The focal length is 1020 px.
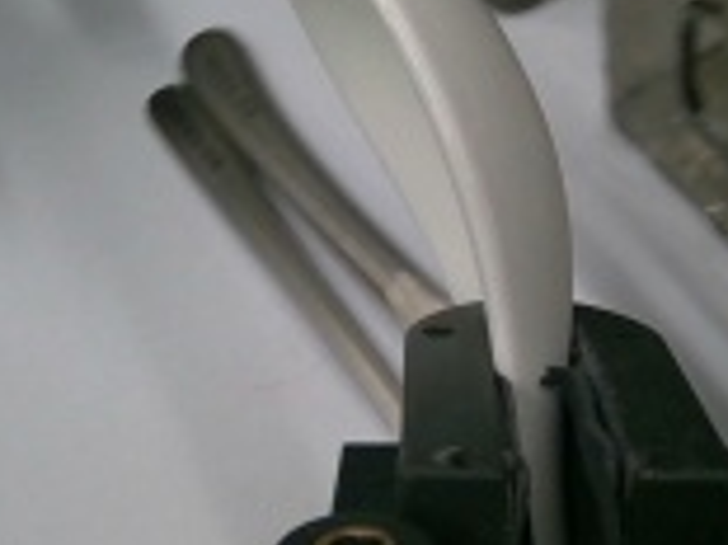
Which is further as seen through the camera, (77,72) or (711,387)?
(77,72)

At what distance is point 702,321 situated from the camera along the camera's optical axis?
0.204 m

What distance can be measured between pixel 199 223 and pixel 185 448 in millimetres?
60

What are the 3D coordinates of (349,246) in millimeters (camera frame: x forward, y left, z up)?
(233, 3, 6)

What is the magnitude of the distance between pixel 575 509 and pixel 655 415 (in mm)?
12

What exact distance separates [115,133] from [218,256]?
0.181 ft

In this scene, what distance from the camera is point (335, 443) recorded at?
0.209 m

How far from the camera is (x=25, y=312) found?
25.0 centimetres

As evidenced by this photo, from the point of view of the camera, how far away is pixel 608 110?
0.760 ft

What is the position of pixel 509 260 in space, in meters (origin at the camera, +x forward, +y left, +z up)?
(0.095, -0.014, 0.001)

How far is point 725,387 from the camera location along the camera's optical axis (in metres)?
0.195

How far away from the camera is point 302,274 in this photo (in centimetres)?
23.3

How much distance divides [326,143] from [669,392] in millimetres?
181

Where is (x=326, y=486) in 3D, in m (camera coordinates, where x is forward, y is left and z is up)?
(0.205, 0.007, -0.043)

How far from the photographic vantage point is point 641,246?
0.217 m

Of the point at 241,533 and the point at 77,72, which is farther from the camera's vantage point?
the point at 77,72

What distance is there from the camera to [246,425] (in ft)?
0.712

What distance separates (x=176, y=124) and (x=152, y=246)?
3.7 centimetres

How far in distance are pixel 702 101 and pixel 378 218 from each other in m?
0.081

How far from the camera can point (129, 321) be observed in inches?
9.45
